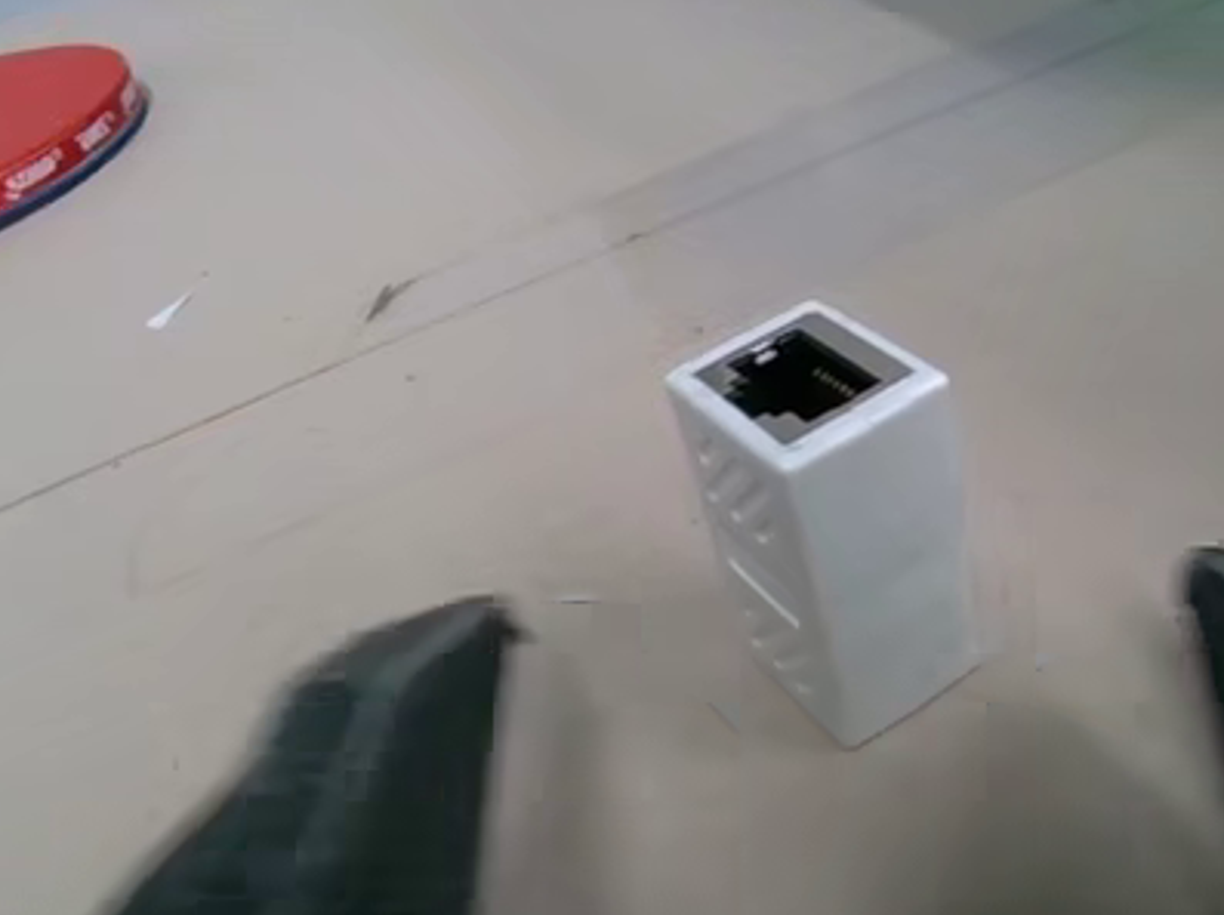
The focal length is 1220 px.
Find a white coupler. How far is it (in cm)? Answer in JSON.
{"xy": [818, 509], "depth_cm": 9.4}
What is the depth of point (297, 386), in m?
0.18
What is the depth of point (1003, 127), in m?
0.20
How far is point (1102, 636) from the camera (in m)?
0.11
